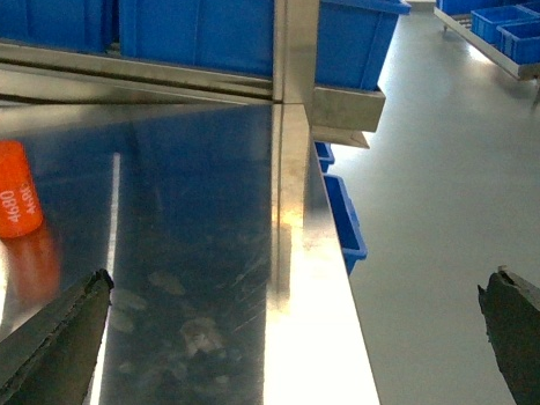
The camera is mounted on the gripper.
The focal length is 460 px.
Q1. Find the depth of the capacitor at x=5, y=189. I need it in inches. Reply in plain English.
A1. It's 16.4in away.

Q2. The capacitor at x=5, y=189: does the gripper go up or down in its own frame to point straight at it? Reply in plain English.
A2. You'd move down.

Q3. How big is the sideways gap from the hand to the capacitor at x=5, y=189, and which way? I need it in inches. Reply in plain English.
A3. Estimate: 9.3in to the left.

